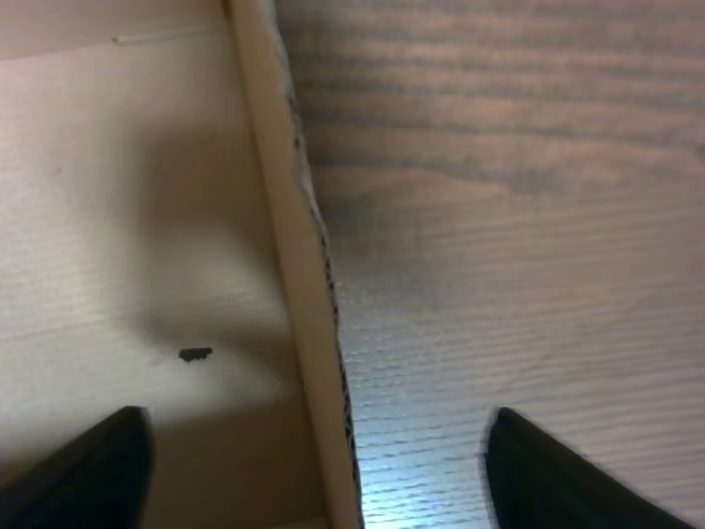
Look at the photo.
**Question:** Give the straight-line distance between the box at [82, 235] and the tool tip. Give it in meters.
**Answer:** 0.120 m

